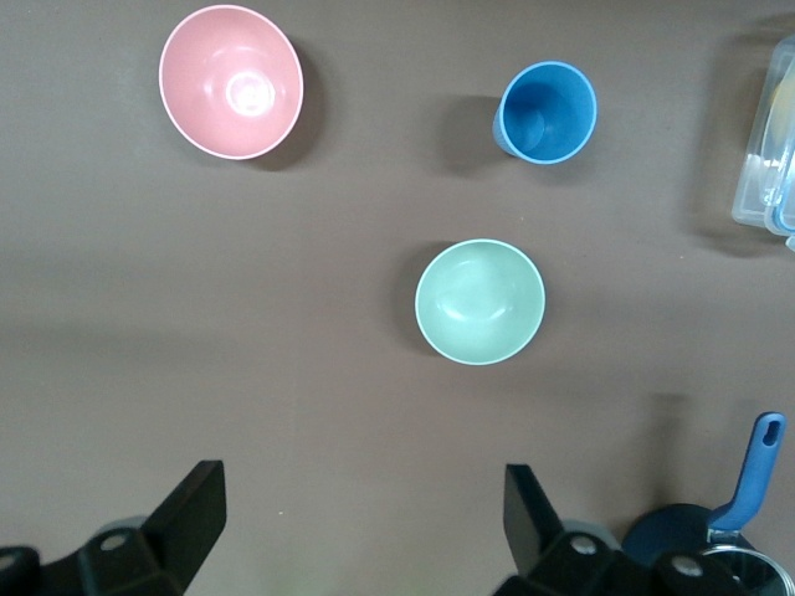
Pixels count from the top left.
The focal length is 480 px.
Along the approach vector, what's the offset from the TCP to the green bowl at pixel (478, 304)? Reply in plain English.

Counting only the direction the gripper points, the green bowl at pixel (478, 304) is ahead of the jaw tips by 38.7 centimetres.

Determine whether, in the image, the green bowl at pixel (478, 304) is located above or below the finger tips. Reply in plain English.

The green bowl at pixel (478, 304) appears above the finger tips in the image.

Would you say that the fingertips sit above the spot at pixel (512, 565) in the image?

Yes.

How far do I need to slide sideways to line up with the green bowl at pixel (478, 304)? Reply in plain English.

I need to move sideways to line up with the green bowl at pixel (478, 304), and the move is 10.3 centimetres right.

